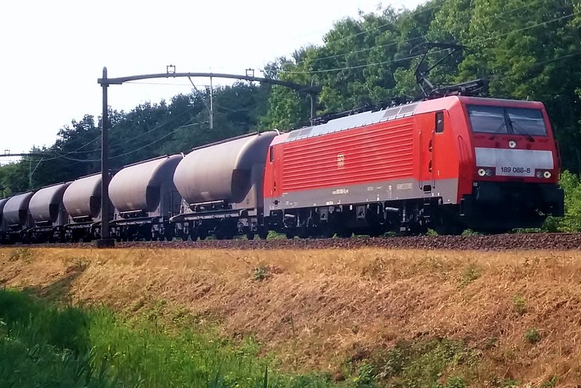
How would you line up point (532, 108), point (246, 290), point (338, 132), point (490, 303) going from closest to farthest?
point (490, 303)
point (246, 290)
point (532, 108)
point (338, 132)

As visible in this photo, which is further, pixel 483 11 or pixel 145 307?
pixel 483 11

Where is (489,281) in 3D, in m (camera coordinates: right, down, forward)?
(2.78, 1.22, 12.18)

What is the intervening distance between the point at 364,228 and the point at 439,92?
4.71 m

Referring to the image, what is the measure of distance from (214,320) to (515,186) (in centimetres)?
729

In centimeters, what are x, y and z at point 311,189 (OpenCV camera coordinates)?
(60, -13, 2478)

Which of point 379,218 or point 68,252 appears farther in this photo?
point 68,252

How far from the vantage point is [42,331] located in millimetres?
15743

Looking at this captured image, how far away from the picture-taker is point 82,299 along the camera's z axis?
72.7 ft

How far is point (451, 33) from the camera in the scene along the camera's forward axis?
4767cm

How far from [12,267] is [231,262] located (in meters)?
13.5

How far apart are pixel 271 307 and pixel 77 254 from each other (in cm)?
1329

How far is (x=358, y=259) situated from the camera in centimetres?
1543

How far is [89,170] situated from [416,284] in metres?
67.0

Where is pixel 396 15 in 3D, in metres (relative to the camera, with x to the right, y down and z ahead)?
(7.58, -12.73, 62.07)

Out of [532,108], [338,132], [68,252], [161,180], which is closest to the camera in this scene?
[532,108]

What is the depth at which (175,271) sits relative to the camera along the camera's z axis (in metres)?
20.2

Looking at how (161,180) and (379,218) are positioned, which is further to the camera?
(161,180)

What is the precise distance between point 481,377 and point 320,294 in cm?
471

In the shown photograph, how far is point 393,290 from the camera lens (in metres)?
13.5

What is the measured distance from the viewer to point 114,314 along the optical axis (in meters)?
18.7

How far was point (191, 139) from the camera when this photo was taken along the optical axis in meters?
66.7

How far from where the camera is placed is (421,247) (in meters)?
17.4
